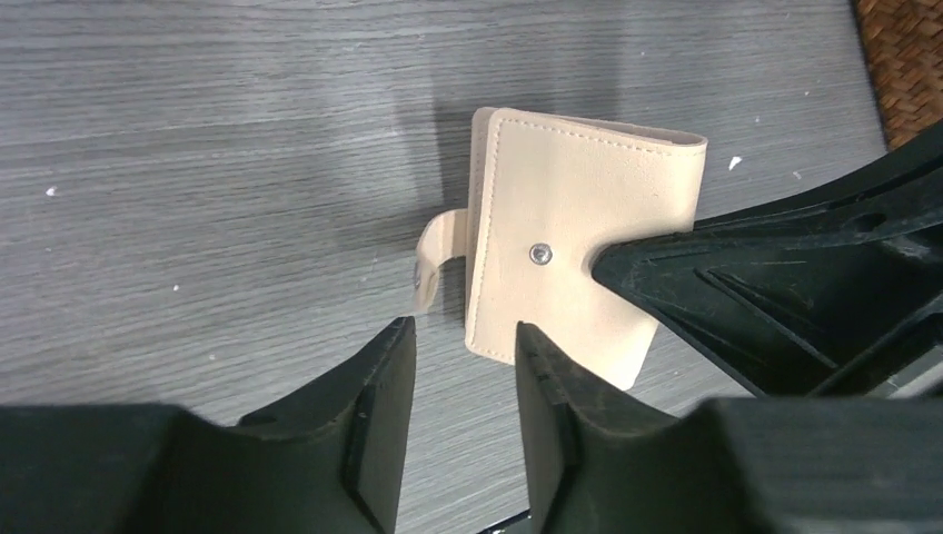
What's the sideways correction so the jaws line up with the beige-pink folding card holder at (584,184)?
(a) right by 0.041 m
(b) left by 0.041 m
(a) right by 0.041 m
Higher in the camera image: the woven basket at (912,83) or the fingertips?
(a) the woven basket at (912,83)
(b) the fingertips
(a) the woven basket at (912,83)
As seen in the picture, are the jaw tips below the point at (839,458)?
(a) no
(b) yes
(a) no
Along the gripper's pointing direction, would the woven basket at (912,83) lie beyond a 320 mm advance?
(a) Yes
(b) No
(b) No
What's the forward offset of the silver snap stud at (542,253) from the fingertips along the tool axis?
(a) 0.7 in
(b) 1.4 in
(b) 1.4 in
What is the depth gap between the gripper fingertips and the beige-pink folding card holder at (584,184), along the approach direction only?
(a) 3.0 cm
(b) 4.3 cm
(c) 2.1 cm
(b) 4.3 cm
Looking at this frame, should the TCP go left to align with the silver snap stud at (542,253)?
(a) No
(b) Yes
(a) No
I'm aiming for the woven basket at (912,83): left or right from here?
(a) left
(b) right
(b) right
